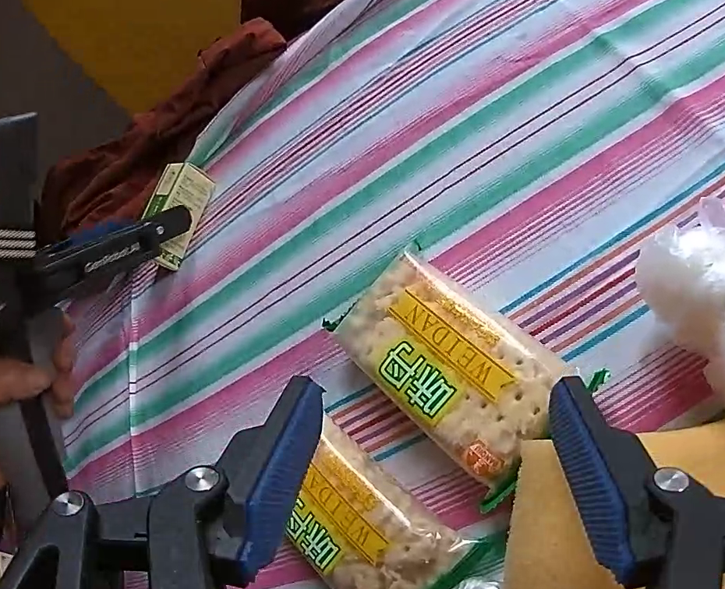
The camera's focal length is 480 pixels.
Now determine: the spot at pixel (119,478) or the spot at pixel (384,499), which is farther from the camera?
The spot at pixel (119,478)
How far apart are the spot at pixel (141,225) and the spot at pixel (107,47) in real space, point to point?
75.4 cm
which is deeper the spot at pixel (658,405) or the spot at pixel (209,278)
The spot at pixel (209,278)
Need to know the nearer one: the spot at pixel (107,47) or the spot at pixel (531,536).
The spot at pixel (531,536)
